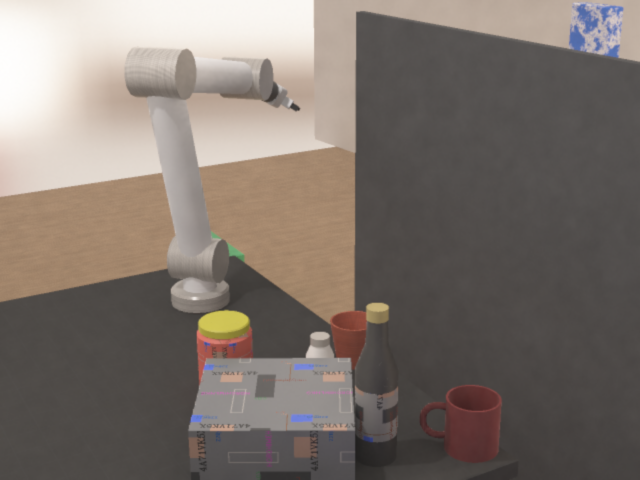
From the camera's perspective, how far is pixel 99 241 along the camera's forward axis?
490.8cm

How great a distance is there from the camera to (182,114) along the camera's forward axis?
1.661m

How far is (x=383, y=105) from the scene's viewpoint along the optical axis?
6.882 feet

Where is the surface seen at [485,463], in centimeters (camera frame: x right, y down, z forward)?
(23.3, 31.5, 135.7)

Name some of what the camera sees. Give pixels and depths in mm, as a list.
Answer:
- box (274,420): 1294 mm
- bottle (376,393): 1311 mm

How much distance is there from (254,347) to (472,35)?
2.302 ft

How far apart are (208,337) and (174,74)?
1.435 ft

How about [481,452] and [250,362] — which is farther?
[250,362]

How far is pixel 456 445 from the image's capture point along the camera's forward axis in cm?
136.1

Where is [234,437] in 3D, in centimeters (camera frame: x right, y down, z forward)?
(-11.3, 26.1, 127.4)

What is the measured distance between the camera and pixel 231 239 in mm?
4922

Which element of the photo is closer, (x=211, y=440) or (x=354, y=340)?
(x=211, y=440)

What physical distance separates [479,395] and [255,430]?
1.132 ft

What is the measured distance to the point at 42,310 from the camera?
1866mm

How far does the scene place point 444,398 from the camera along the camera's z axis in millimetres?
2090

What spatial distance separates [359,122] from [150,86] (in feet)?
2.290

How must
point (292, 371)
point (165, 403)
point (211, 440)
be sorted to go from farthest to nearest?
point (165, 403) → point (292, 371) → point (211, 440)

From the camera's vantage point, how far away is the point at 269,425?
4.205ft
